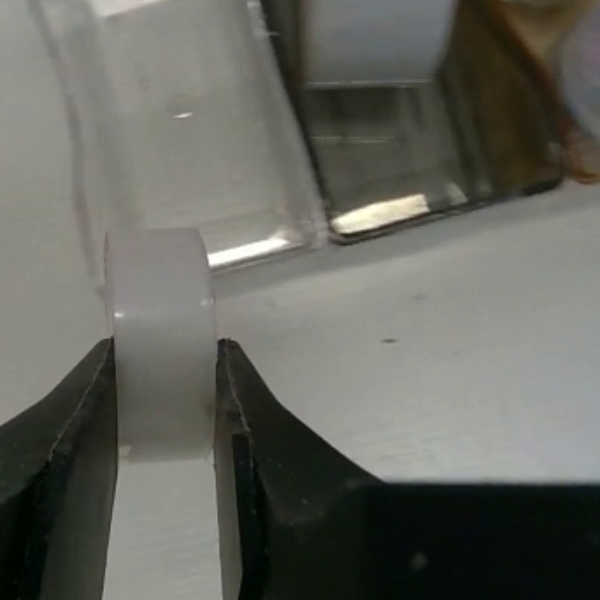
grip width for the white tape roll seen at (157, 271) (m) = 0.02
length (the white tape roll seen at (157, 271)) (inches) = 2
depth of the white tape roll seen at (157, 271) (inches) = 6
